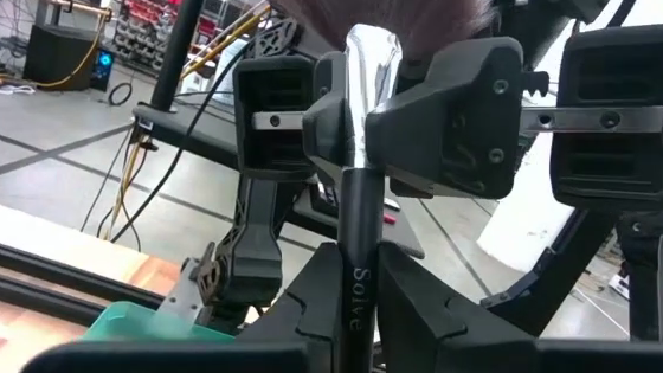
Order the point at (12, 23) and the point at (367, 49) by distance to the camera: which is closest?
the point at (367, 49)

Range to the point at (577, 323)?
3550 mm

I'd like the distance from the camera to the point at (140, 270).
580 mm

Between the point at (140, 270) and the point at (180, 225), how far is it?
1959 mm

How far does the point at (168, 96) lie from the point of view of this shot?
935 mm

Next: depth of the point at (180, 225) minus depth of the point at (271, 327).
2357 mm

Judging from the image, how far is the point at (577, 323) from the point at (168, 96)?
4027 mm

